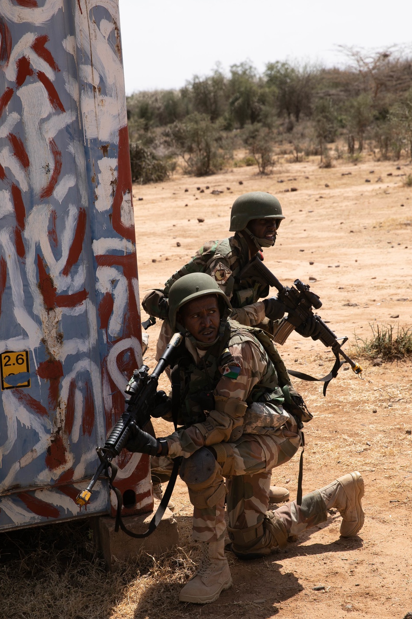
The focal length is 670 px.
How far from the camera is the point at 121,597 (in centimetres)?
298

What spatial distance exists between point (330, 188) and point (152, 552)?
1347 centimetres

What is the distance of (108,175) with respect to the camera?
305cm

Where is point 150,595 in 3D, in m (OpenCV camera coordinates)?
(-0.25, 1.27, 2.99)

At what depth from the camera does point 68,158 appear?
3.00 m

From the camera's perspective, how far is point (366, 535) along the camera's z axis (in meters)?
3.46

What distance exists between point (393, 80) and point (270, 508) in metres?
37.5

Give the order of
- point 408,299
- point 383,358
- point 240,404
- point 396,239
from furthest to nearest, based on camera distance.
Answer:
point 396,239
point 408,299
point 383,358
point 240,404

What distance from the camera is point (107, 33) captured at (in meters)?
2.98

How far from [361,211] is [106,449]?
36.9 ft

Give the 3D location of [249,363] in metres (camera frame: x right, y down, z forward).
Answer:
(0.20, 0.25, 3.05)

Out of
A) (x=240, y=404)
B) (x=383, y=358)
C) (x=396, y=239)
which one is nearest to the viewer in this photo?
(x=240, y=404)

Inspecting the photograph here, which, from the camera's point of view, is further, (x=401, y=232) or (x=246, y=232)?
(x=401, y=232)

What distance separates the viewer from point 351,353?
6.05 meters

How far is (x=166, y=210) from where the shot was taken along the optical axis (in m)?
14.7

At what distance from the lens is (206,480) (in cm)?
289

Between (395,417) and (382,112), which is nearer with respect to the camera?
(395,417)

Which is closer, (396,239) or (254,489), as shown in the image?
(254,489)

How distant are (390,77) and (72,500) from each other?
127ft

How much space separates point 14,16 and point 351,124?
2150 cm

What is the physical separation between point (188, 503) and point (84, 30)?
103 inches

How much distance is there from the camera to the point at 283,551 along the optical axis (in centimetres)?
340

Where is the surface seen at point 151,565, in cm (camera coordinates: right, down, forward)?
(-26, 123, 322)
